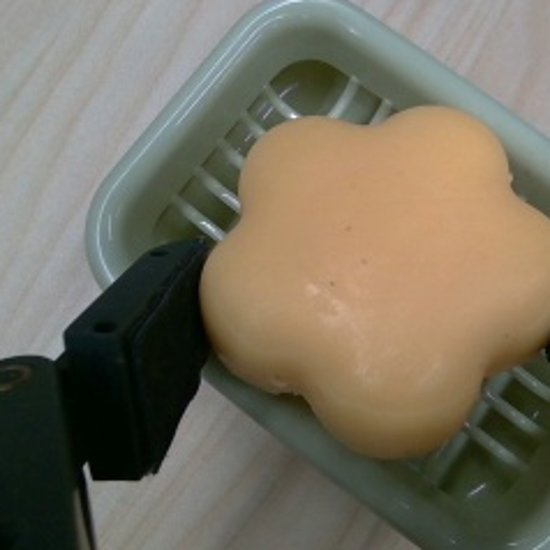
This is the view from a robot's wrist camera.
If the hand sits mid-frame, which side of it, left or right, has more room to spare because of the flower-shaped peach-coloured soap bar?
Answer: left
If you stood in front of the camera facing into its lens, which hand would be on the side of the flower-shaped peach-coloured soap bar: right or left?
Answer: left
